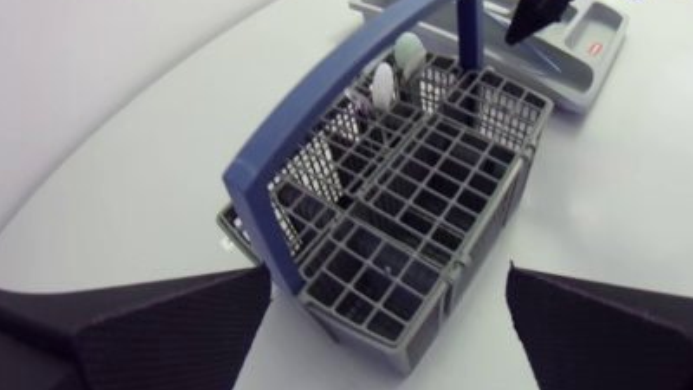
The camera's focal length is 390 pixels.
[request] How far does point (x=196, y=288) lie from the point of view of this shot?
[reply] Somewhere near 7.4 centimetres.
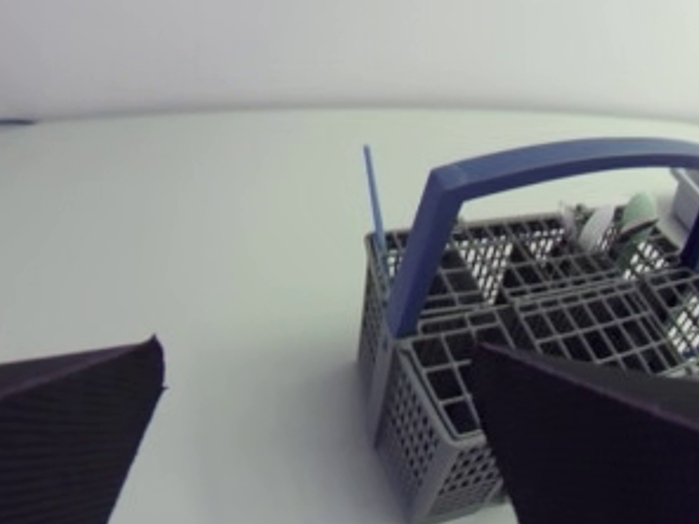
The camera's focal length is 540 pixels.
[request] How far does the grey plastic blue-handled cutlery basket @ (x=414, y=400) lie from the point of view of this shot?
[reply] Somewhere near 25.6 centimetres.
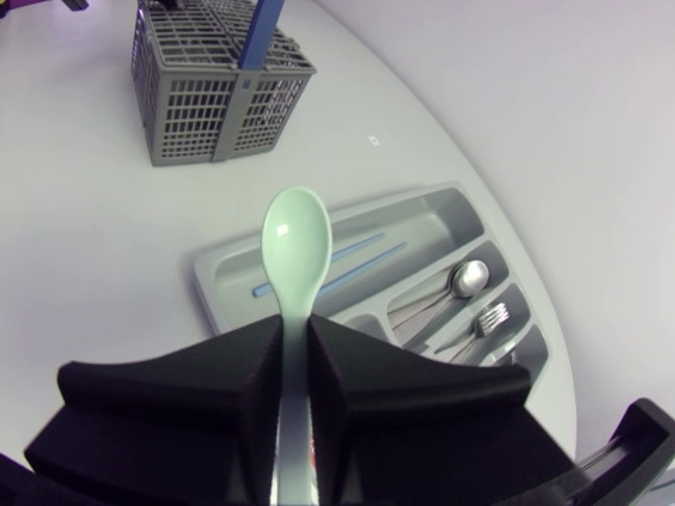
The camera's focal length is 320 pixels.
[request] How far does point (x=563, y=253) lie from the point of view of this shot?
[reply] Somewhere near 52.2 centimetres.
